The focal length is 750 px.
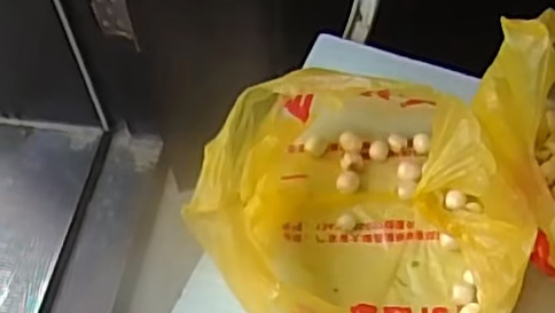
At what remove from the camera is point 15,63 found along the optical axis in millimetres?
1017

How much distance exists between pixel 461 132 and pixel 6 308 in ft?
2.093

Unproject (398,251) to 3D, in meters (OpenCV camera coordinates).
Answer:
(0.087, 0.068, 0.536)

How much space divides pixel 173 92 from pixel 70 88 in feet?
0.566

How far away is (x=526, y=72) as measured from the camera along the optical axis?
0.467m

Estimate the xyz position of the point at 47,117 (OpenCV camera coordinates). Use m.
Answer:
(-0.314, -0.053, 1.045)

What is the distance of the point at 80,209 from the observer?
38.01 inches

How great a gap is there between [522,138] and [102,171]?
2.151 ft

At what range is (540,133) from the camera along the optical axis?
0.571 meters

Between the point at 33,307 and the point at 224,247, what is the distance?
0.514m

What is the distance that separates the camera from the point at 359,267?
0.532 meters

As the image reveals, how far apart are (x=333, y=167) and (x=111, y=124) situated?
1.709 ft

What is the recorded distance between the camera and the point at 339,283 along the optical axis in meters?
0.525

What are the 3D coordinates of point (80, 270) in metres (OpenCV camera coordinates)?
(-0.237, 0.137, 0.923)

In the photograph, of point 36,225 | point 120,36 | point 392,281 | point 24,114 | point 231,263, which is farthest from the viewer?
point 24,114

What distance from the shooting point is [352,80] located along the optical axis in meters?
0.468

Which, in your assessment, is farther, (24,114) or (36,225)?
(24,114)

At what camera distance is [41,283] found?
2.972 ft

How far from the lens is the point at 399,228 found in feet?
1.789

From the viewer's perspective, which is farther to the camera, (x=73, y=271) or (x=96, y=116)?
(x=96, y=116)

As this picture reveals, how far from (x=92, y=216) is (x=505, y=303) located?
0.640 metres

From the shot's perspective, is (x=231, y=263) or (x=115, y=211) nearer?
(x=231, y=263)

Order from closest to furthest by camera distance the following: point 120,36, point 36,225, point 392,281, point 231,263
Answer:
point 231,263, point 392,281, point 120,36, point 36,225
